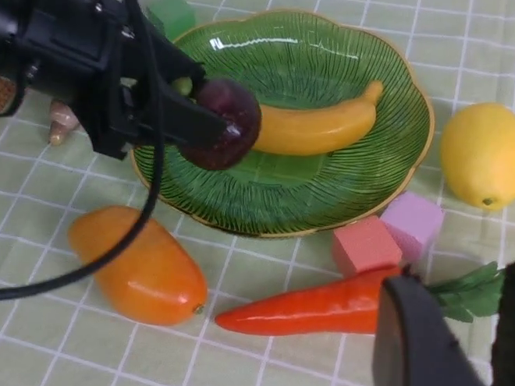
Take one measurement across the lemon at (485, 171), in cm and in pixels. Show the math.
Real span ≈ 8.0 cm
Edge pixels: (485, 102), (485, 209)
Apparent span = 209 - 102 = 107 px
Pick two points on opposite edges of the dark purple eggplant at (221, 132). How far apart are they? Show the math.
Real span ≈ 6.5 cm
Edge pixels: (210, 170), (236, 82)
Apparent span = √((236 - 210)² + (170 - 82)²) = 92 px
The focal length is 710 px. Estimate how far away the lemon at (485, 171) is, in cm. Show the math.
Depth = focal length × real span / apparent span = 710 × 8.0 / 107 = 53.1 cm
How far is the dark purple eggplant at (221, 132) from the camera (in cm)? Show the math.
Depth = focal length × real span / apparent span = 710 × 6.5 / 92 = 50.2 cm
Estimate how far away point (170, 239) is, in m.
0.505
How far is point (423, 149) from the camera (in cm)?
54.2
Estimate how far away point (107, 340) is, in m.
0.515
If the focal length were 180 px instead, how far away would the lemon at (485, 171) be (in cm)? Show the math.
Depth = focal length × real span / apparent span = 180 × 8.0 / 107 = 13.5 cm
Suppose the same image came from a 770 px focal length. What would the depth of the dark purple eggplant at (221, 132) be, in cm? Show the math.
Depth = focal length × real span / apparent span = 770 × 6.5 / 92 = 54.4 cm
